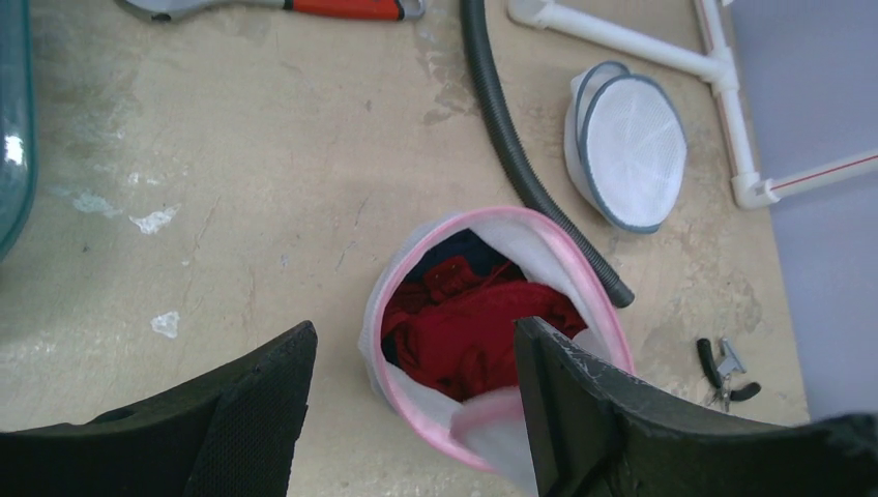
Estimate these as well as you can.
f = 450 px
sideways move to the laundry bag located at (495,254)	41mm right.
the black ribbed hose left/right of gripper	Right.
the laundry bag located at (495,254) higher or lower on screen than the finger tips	Higher.
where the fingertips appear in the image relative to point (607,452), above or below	Above.
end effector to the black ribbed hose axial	252mm.
